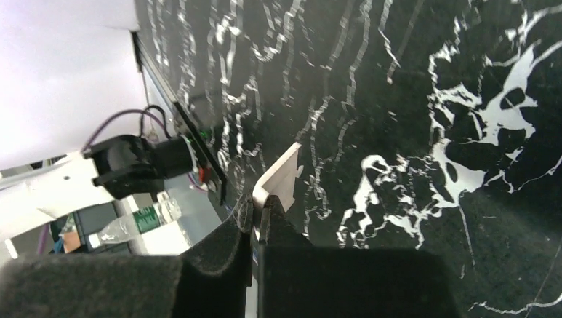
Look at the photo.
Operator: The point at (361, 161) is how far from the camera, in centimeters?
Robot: 20.3 cm
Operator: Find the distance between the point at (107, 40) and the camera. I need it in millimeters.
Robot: 623 mm
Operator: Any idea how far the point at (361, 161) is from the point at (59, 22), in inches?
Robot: 24.4 in
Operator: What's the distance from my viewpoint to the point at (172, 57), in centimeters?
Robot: 47.9 cm
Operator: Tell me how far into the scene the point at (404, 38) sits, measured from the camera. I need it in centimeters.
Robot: 15.3 cm
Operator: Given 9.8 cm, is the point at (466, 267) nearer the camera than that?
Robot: no
